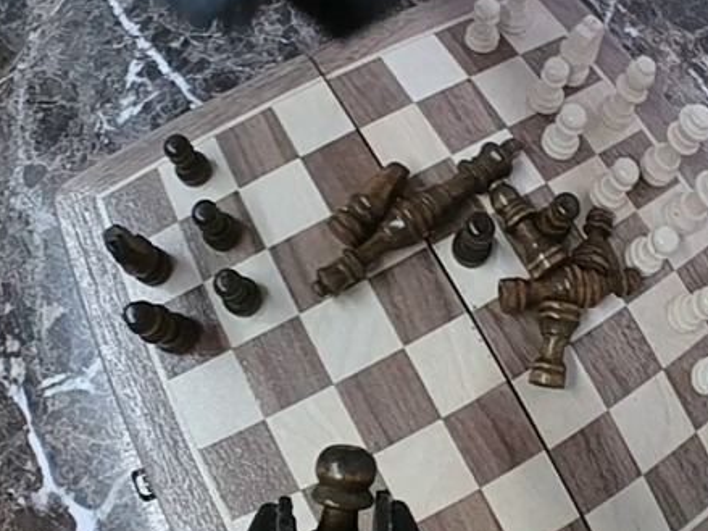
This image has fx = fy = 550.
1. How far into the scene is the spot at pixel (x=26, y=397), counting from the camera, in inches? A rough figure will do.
about 9 inches
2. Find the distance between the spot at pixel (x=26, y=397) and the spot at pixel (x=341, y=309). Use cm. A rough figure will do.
about 17 centimetres
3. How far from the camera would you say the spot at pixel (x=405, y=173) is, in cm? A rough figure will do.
about 21 centimetres
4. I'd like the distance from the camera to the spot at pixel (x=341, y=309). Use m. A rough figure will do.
about 0.21 metres
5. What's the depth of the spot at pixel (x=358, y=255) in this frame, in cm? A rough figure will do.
about 21 centimetres
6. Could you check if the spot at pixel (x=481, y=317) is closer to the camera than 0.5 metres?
yes
